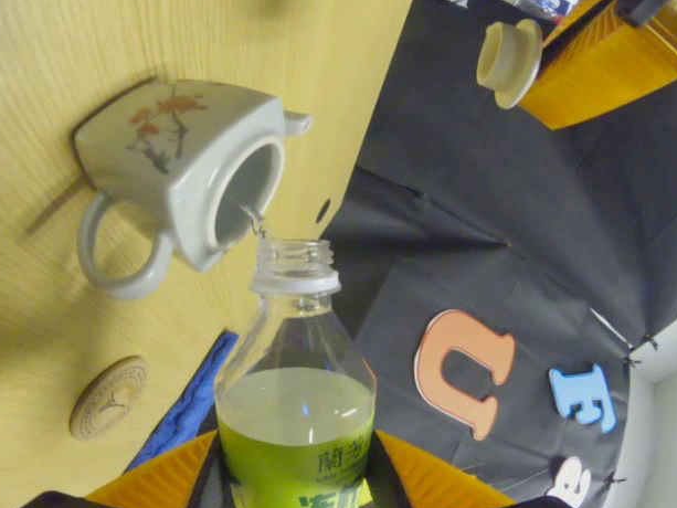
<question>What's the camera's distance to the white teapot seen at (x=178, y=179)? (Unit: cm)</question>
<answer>7.7 cm</answer>
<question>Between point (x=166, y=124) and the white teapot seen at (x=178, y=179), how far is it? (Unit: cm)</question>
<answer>2.6 cm</answer>
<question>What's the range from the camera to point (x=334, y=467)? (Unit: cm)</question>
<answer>9.5 cm</answer>
